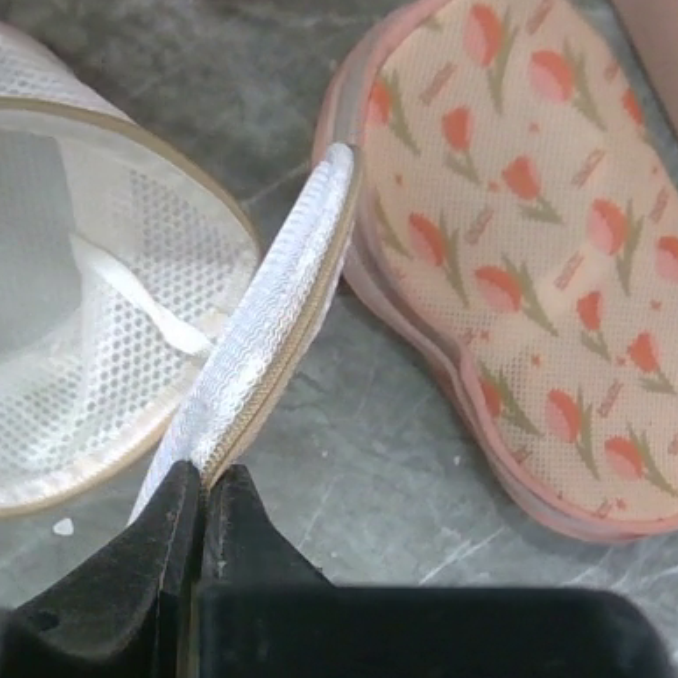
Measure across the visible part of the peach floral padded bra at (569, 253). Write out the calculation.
Actual size ≈ 16.9 cm
Opposite edges: (415, 344), (676, 191)
Apparent size = sqrt((676 - 415)^2 + (344 - 191)^2) = 303 px
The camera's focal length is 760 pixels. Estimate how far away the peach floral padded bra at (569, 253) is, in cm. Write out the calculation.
Depth = focal length * actual size / apparent size = 760 * 16.9 / 303 = 42.4 cm
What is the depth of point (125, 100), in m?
0.372
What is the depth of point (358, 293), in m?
0.388
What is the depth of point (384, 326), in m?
0.413
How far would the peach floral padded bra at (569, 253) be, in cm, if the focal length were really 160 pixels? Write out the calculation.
Depth = focal length * actual size / apparent size = 160 * 16.9 / 303 = 8.9 cm
